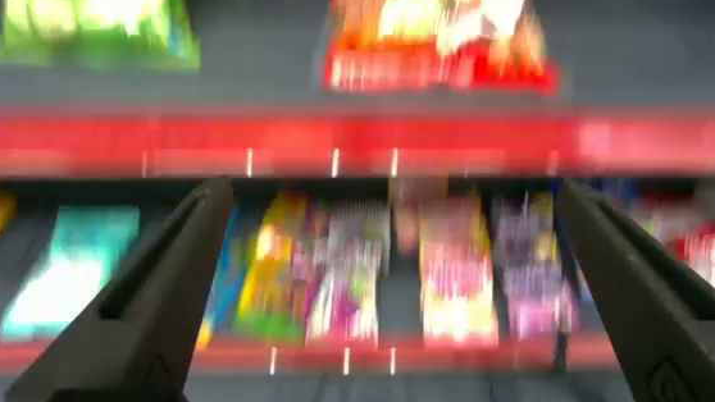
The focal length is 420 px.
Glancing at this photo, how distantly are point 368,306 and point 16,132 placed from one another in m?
0.46

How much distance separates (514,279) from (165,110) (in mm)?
558

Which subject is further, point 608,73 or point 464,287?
point 464,287

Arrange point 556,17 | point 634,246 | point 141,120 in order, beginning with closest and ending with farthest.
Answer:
1. point 634,246
2. point 141,120
3. point 556,17

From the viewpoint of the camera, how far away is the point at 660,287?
84mm

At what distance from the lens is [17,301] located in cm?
60.5

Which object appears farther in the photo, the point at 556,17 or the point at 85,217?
the point at 85,217

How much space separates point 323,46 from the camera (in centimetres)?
32.8

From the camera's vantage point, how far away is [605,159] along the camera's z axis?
0.31 m

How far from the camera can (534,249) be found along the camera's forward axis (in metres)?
0.69

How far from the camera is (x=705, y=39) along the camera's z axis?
369 mm

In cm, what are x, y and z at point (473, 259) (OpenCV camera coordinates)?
(18.2, 9.2, 65.5)

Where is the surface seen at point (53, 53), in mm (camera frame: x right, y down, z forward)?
(-240, -117, 339)

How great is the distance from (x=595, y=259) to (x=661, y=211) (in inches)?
31.96

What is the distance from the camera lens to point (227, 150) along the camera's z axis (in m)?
0.30

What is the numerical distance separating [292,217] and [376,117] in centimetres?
46.9

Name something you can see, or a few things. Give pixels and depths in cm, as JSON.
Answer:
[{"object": "red potato-slice bag", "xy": [437, 31], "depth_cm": 29.6}]

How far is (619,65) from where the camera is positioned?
337 mm
